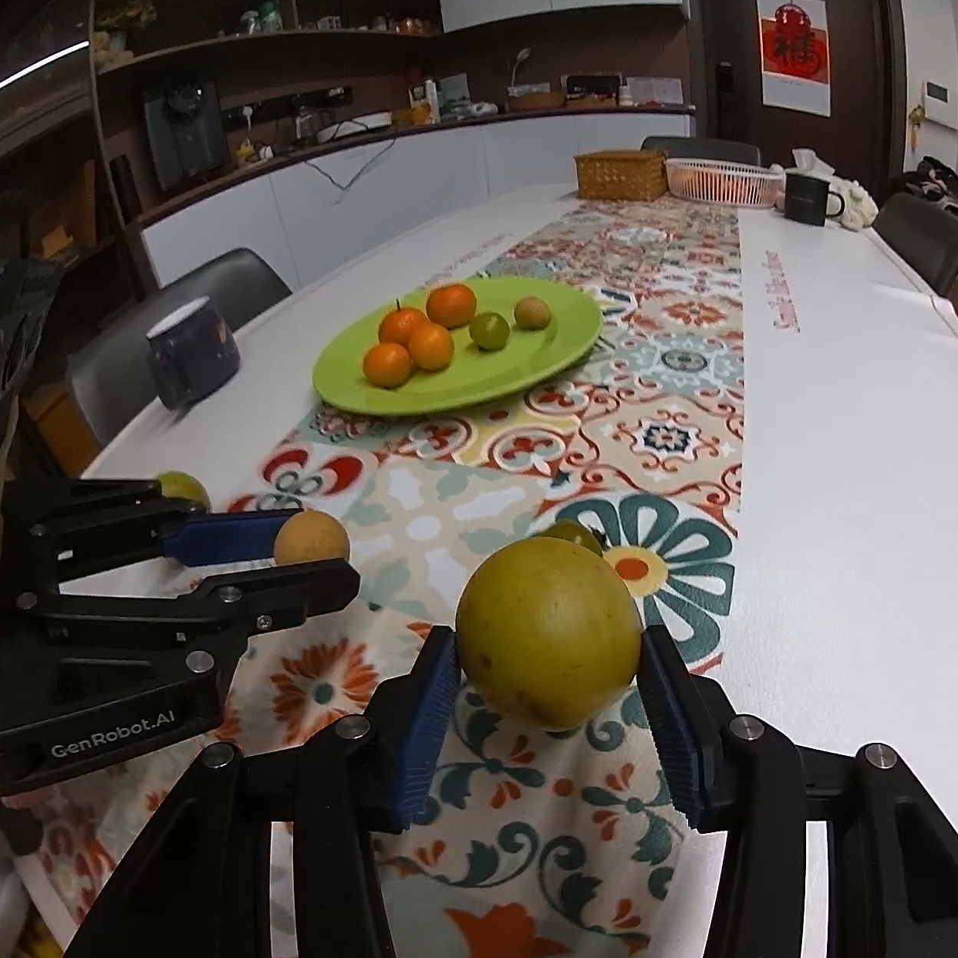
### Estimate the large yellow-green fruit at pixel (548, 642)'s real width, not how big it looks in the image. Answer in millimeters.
It measures about 44 millimeters.

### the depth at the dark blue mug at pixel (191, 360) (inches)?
13.4 inches, roughly.

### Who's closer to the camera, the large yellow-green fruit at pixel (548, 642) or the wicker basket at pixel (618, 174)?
That's the large yellow-green fruit.

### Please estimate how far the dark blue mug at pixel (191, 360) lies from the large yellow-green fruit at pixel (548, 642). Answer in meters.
They're about 0.447 meters apart.

